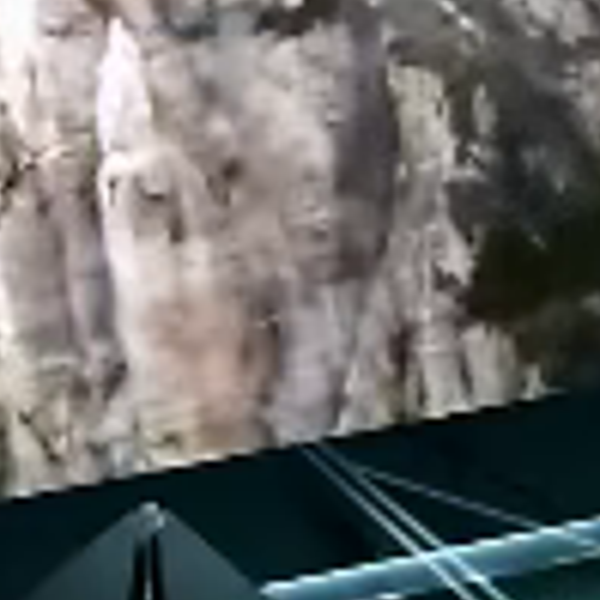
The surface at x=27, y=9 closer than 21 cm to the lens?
No.
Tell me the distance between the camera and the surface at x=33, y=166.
Somewhere near 37.7 cm.
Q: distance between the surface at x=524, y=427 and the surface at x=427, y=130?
~9.2 cm
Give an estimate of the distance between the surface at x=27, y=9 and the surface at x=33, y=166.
My estimate is 4.0 cm.
